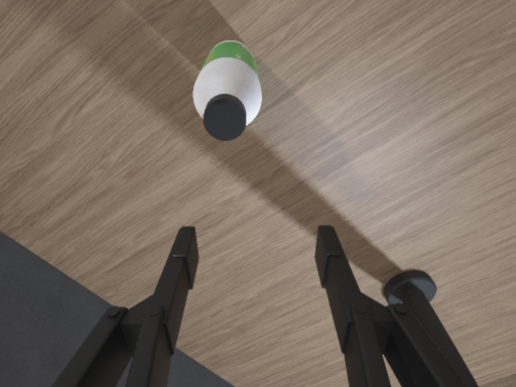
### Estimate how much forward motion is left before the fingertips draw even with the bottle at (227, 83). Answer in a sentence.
Moving straight along its axis, the tool tip reaches the level of the bottle at (227, 83) after 11.2 centimetres.

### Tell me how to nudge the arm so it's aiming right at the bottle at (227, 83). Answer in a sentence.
To point right at the bottle at (227, 83), I need to shift 2.1 centimetres to the left and 5.9 centimetres up.

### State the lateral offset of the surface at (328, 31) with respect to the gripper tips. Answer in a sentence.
The lateral offset of the surface at (328, 31) from the gripper fingertips is 8.2 centimetres to the right.

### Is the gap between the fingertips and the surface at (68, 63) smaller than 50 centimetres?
Yes

